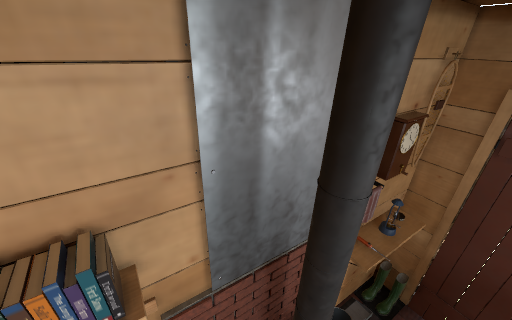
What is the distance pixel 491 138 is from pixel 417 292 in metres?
1.547

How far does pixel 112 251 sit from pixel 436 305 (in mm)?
2633

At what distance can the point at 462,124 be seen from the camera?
5.302ft

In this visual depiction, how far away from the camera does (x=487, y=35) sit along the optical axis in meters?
1.418

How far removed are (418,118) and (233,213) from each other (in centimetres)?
123.4

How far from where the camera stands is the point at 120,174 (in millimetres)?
634

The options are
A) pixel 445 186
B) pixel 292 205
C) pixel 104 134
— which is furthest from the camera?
pixel 445 186

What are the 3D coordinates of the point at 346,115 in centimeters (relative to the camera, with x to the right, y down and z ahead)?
(21.3, -10.5, 53.4)

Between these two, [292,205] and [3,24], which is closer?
[3,24]

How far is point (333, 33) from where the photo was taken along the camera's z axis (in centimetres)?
81.3

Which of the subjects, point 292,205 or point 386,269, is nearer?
point 292,205

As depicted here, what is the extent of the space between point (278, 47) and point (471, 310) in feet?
8.264

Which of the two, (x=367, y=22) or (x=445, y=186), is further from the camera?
(x=445, y=186)

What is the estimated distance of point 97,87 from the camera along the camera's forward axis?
52.9 cm

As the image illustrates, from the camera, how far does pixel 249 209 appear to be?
0.941 m

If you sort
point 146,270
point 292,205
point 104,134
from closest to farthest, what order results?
point 104,134 → point 146,270 → point 292,205

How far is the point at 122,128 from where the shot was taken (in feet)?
1.939

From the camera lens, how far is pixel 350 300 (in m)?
2.312

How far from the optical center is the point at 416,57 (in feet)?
4.064

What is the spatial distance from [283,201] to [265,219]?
0.116 meters

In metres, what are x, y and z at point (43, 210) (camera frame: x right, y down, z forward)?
(-0.530, 0.126, 0.567)

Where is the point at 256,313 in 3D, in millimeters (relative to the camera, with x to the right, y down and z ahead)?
(3, 876, 1296)

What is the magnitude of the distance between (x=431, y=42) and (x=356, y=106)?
1186 millimetres
